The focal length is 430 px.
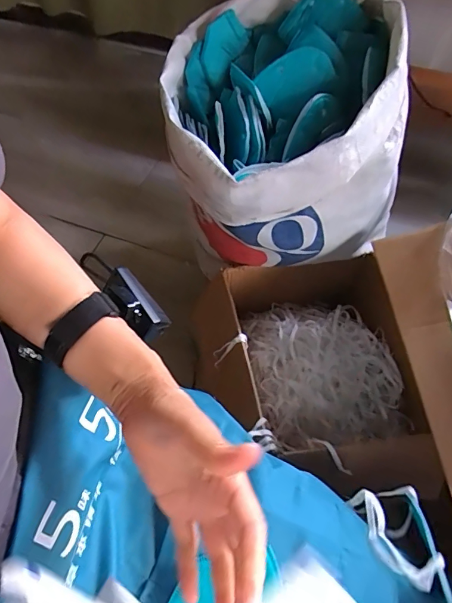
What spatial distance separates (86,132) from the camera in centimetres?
156.9

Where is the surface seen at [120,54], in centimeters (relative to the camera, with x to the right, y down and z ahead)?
(-41.6, -96.5, 164.1)

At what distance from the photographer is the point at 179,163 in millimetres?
643

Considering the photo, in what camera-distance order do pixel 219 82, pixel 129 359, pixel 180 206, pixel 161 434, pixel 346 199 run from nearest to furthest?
pixel 161 434 → pixel 129 359 → pixel 346 199 → pixel 219 82 → pixel 180 206

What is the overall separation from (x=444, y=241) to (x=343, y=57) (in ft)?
0.982

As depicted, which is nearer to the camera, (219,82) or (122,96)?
(219,82)

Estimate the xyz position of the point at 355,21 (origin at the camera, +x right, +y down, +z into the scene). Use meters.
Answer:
(0.199, -0.434, 0.675)

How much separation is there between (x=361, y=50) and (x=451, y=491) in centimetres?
58.6

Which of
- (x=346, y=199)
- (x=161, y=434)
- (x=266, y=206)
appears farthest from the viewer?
(x=346, y=199)

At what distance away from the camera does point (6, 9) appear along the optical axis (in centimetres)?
160.5

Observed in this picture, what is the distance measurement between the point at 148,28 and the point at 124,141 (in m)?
0.405

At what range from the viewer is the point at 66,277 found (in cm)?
34.5

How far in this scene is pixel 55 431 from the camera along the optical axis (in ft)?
1.155

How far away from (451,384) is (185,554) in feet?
1.212

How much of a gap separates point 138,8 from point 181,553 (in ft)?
5.504

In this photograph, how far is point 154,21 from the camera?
4.833ft

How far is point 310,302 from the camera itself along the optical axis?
0.896 metres

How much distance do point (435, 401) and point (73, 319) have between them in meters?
0.421

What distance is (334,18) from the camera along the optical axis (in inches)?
27.33

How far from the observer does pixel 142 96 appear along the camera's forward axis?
1.586m

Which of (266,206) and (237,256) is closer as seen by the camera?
(266,206)

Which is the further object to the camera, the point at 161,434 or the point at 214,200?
the point at 214,200

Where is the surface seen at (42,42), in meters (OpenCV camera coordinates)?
(-0.720, -1.011, 1.619)
